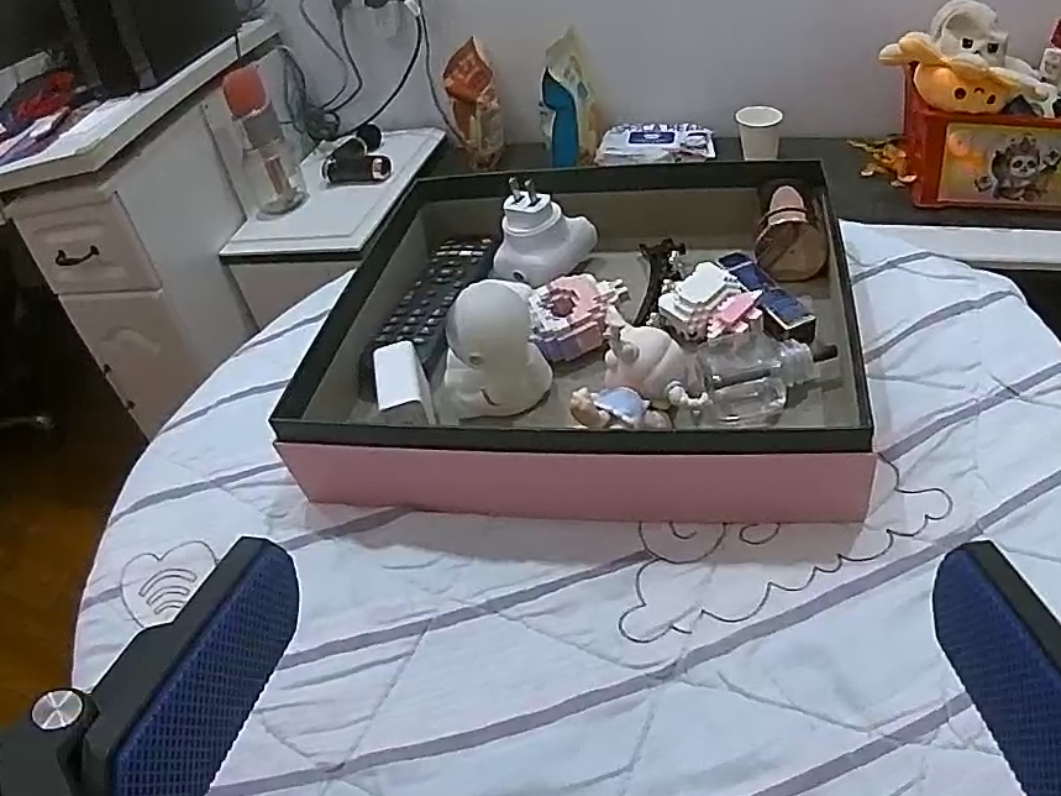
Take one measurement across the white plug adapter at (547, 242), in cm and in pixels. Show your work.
Real size ≈ 5.9 cm
Endpoints: (500, 229), (589, 255)
Size in pixels = √((589 - 500)² + (255 - 229)²) = 93 px
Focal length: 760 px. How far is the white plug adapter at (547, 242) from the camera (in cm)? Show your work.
Depth = focal length × real size / size in pixels = 760 × 5.9 / 93 = 48.2 cm
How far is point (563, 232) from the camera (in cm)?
47.1
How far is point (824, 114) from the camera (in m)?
1.26
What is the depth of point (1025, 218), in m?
1.02
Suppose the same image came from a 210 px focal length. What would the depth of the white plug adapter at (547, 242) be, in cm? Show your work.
Depth = focal length × real size / size in pixels = 210 × 5.9 / 93 = 13.3 cm
